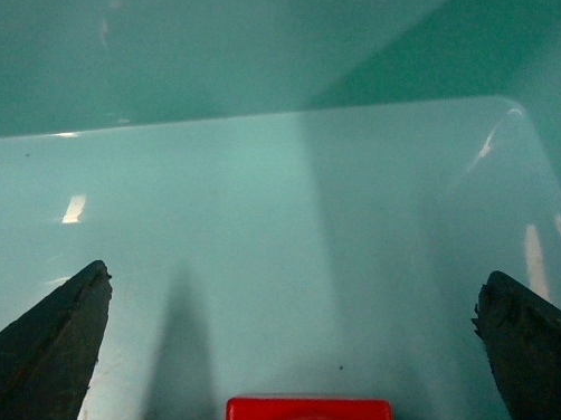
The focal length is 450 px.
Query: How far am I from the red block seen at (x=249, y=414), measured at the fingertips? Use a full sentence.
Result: Measured from the fingertips, the red block seen at (x=249, y=414) is 1.2 inches away.
